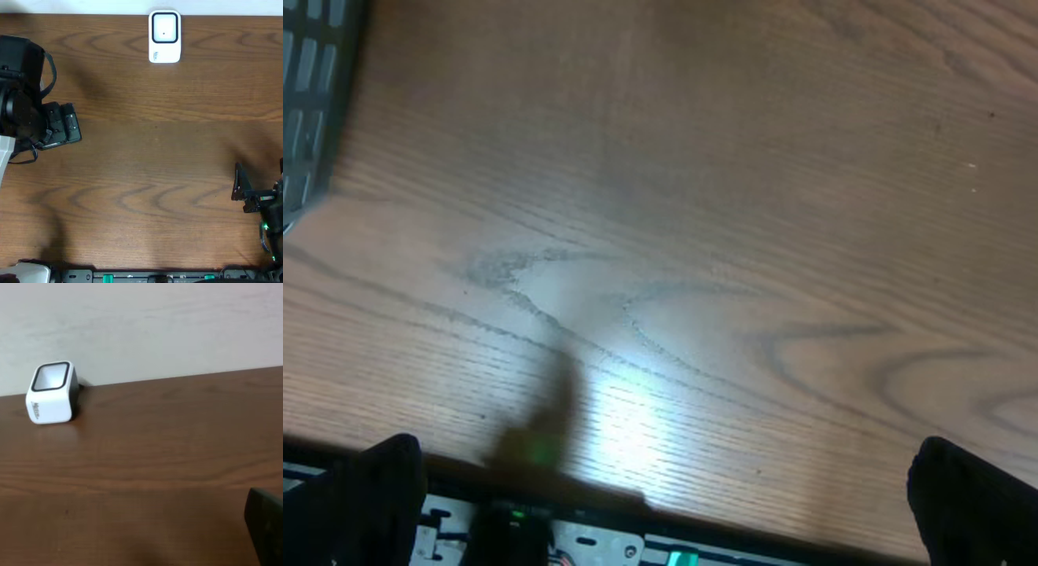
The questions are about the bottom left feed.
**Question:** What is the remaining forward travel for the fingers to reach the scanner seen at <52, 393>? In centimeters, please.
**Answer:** Approximately 36.9 cm

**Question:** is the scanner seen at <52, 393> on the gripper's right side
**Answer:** No

